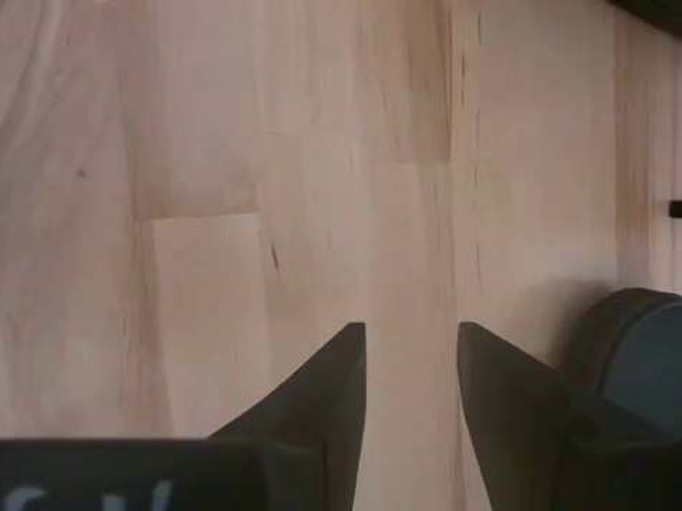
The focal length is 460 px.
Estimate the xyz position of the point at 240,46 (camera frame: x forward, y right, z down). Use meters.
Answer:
(0.184, -0.039, -0.082)

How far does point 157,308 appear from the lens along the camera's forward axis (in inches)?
7.00

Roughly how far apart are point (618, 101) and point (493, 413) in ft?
0.796

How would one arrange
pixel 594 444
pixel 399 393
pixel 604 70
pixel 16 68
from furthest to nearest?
1. pixel 604 70
2. pixel 399 393
3. pixel 16 68
4. pixel 594 444

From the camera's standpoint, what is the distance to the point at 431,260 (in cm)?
21.5

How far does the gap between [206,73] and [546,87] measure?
0.168 m

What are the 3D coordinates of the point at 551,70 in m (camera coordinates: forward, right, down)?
(0.234, 0.111, -0.097)

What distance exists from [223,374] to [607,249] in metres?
0.215

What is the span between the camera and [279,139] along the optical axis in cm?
19.0

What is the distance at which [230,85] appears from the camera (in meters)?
0.183

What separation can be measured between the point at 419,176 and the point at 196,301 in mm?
111

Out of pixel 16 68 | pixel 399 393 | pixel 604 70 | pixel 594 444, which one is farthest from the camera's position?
pixel 604 70

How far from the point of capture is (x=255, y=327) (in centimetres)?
19.0

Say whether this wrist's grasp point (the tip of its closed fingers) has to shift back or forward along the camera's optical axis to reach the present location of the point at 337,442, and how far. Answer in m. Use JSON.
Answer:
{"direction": "back", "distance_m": 0.043}

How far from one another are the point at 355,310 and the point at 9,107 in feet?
0.475

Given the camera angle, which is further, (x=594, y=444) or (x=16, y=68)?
(x=16, y=68)

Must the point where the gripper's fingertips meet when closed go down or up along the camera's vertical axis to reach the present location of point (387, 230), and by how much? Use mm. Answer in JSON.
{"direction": "up", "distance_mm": 30}

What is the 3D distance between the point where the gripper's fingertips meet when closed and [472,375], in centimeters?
1.9

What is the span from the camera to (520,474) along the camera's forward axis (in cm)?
7.0

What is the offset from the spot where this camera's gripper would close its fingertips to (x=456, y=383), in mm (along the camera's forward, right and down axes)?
(115, 39, 44)

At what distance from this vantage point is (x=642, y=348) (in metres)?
0.220

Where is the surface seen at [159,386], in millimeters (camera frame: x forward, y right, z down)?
(179, -69, 50)

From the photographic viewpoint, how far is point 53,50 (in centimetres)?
16.4

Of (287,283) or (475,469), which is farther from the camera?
(475,469)

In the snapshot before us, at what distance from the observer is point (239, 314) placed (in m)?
0.188

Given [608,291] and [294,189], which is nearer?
[294,189]

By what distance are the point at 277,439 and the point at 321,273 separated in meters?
0.142
